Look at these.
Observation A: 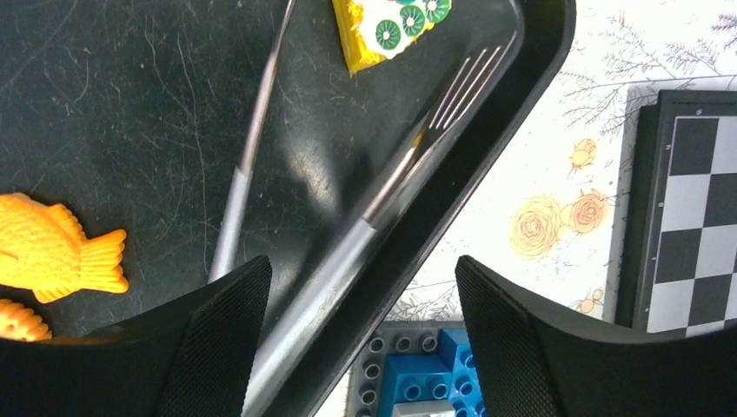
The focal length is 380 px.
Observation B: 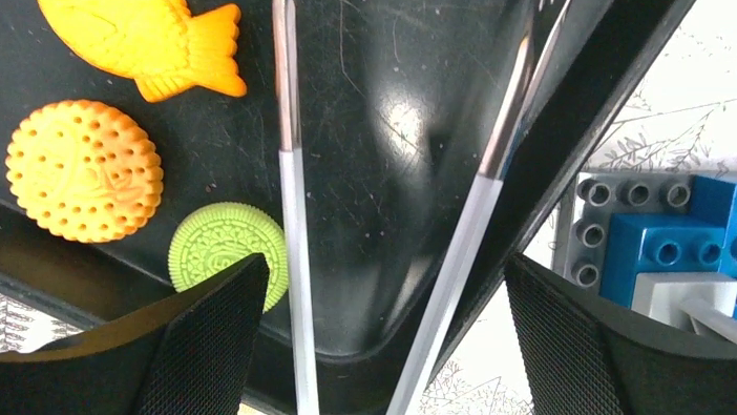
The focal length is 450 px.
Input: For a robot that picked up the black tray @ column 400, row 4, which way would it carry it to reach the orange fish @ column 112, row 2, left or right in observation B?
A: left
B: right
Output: A
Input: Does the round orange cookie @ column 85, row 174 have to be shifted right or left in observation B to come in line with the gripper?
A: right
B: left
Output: A
